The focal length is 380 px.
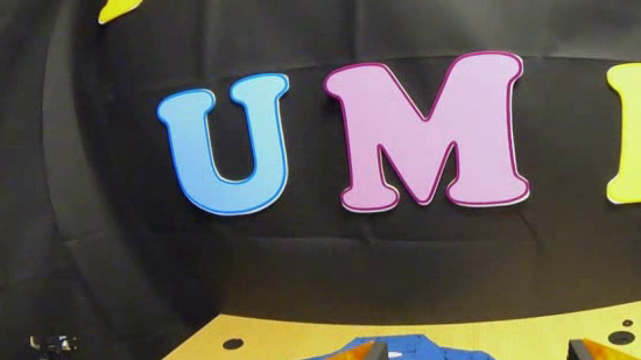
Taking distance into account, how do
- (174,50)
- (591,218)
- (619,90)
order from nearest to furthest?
(619,90) < (591,218) < (174,50)

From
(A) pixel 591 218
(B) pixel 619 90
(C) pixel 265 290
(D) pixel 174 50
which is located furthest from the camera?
(C) pixel 265 290

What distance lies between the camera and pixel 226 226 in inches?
33.29

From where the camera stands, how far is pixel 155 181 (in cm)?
87.7

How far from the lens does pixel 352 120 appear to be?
693mm

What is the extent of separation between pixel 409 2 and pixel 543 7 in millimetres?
261

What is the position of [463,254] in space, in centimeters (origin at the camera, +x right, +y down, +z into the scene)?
(27.7, 17.1, 68.6)

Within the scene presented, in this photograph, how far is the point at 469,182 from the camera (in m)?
0.642

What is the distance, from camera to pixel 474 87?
1.981ft

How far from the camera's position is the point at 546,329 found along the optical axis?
24.08 inches

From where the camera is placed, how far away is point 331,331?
2.660ft

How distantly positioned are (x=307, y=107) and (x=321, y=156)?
0.112 meters

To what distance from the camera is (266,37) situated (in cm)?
71.8

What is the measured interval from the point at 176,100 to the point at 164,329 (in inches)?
27.89

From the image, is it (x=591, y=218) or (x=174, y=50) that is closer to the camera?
(x=591, y=218)

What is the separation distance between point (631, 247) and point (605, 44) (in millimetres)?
494

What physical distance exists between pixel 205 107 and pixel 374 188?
41.7cm

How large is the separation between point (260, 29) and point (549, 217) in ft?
2.392

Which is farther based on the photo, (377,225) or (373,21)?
(377,225)

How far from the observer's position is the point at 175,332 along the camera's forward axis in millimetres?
987

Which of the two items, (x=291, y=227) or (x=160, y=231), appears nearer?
(x=291, y=227)

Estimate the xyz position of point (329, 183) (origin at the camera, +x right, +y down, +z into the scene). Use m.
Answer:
(0.017, 0.008, 0.744)

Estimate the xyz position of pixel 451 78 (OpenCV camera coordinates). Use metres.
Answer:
(0.225, -0.210, 0.616)
